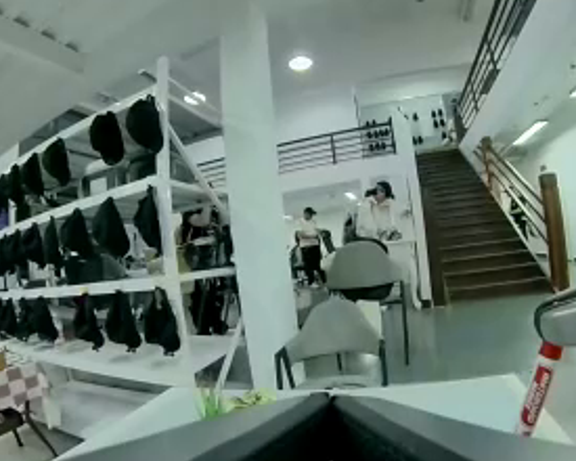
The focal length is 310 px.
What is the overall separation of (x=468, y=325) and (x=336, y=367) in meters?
1.20

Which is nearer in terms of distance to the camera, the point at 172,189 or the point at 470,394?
the point at 470,394

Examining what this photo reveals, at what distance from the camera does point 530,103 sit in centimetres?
349.8

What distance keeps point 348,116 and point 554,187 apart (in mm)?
4734

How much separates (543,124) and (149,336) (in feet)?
18.48

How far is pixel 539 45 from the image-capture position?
2.23 meters

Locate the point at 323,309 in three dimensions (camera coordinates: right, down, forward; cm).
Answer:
(17.8, 40.3, 157.8)

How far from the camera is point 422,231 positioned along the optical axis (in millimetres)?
3043

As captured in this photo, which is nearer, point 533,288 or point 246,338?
point 246,338

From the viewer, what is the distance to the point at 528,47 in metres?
2.40

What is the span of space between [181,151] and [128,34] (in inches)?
57.02

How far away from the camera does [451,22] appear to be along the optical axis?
5291mm

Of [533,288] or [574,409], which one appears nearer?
[574,409]

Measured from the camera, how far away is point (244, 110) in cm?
167.5

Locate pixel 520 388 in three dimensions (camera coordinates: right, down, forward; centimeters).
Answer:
(41.4, 28.7, 44.0)

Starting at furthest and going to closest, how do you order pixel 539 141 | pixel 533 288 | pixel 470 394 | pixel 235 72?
pixel 539 141 → pixel 533 288 → pixel 235 72 → pixel 470 394

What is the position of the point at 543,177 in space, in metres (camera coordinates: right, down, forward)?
(2.627, -0.594, 2.653)

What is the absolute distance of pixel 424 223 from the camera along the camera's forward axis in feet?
10.03

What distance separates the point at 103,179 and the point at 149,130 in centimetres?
51.2

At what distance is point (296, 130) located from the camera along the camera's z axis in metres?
6.95

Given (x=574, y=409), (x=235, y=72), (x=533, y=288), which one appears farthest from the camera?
(x=533, y=288)

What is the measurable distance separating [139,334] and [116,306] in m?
0.15

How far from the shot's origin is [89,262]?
5.817ft
